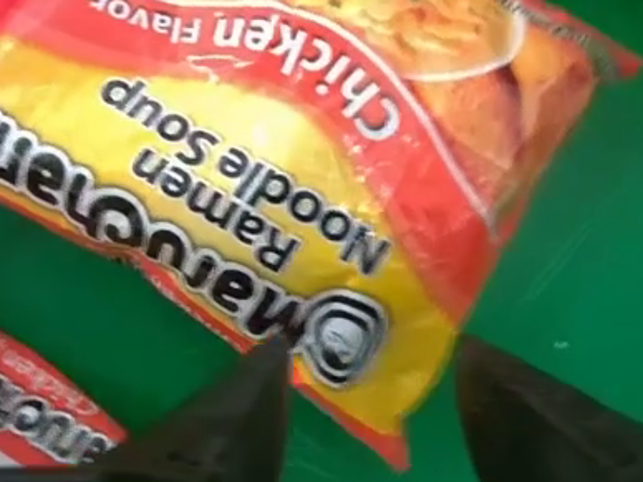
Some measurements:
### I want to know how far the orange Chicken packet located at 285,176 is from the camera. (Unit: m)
Looks like 0.110m.

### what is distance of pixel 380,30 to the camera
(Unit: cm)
Estimated at 11.3cm.

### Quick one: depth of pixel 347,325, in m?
Its depth is about 0.113m.

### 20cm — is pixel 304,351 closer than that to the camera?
yes

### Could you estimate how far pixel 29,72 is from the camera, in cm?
I'd estimate 11.3cm.

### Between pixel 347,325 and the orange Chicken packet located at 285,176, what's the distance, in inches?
Straight line: 1.3in.

